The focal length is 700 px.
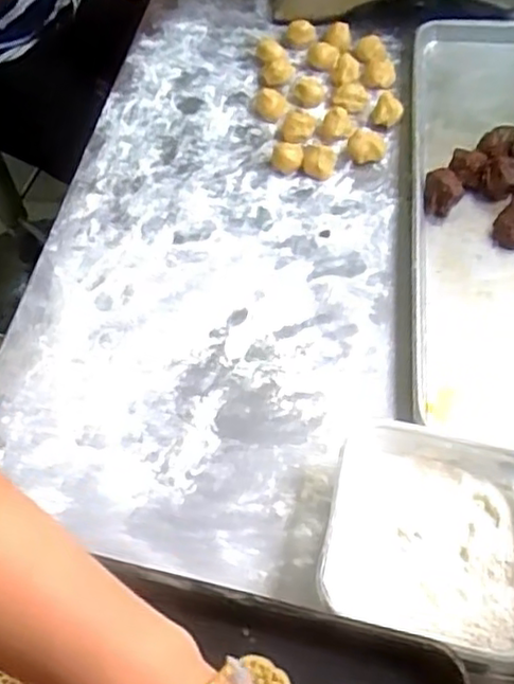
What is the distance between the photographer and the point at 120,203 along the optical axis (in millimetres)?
776

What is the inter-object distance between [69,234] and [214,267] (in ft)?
0.533

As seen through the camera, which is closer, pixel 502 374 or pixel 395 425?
pixel 395 425

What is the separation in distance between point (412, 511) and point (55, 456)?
0.303 meters

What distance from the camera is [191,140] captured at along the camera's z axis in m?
0.825

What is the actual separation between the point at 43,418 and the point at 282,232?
30.3 centimetres

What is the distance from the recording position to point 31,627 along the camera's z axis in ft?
1.067

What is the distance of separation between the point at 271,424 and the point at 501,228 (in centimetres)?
31.7

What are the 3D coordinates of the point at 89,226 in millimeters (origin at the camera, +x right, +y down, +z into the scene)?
(-178, -124, 755)

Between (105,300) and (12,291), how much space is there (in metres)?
1.058

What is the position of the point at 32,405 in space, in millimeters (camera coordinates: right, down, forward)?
(-201, 57, 641)

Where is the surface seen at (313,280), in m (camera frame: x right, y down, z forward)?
(0.057, -0.062, 0.701)

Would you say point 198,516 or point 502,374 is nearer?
point 198,516

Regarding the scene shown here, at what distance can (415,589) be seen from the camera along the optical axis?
505mm

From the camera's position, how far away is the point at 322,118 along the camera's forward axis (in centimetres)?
80.4

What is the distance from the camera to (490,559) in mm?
513

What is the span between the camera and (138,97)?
2.882 ft

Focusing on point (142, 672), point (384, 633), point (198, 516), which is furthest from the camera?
point (198, 516)

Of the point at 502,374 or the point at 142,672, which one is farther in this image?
the point at 502,374

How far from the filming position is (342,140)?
2.608 feet

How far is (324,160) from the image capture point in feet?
2.510

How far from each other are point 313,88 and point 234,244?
0.245 meters

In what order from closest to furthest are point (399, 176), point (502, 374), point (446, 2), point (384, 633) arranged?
point (384, 633) < point (502, 374) < point (399, 176) < point (446, 2)
